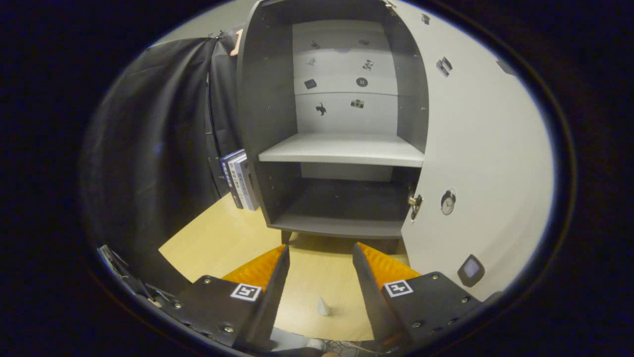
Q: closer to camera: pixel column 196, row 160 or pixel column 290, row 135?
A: Pixel column 290, row 135
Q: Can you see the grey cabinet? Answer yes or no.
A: Yes
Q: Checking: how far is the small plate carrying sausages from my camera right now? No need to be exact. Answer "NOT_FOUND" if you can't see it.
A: NOT_FOUND
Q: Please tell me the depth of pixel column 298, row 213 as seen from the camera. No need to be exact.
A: Around 0.41 m
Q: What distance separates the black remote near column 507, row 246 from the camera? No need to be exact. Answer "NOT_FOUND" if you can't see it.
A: NOT_FOUND
